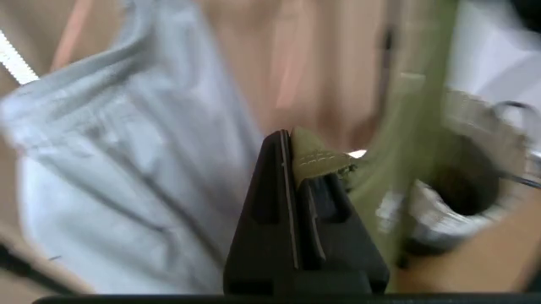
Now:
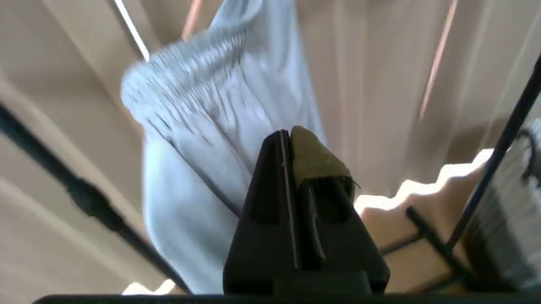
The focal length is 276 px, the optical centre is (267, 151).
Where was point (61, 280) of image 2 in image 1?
out of view
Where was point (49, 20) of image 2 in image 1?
out of view
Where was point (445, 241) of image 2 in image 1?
hidden
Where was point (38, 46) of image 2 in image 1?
out of view
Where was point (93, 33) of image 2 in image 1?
out of view
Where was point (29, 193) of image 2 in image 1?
out of view
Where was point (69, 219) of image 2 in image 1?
out of view
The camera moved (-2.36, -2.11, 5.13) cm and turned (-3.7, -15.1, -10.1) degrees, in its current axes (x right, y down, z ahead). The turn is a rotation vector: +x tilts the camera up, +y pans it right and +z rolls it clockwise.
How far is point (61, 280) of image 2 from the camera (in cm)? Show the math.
Match in image 1: out of view, so can't triangulate
Estimated depth ≈ 77.6 cm
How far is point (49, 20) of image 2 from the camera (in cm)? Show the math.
Match in image 1: out of view, so can't triangulate
Estimated depth ≈ 39.1 cm
